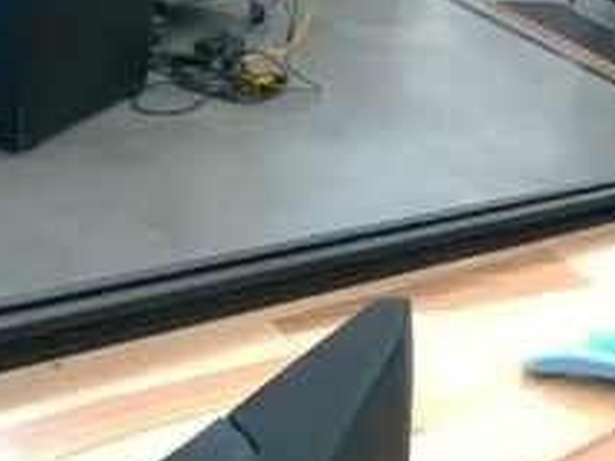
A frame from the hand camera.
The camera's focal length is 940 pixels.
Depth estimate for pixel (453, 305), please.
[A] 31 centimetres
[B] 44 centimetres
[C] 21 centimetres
[B]
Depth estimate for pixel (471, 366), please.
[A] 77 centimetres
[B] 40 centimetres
[B]
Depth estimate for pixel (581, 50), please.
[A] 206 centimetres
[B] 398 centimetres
[B]
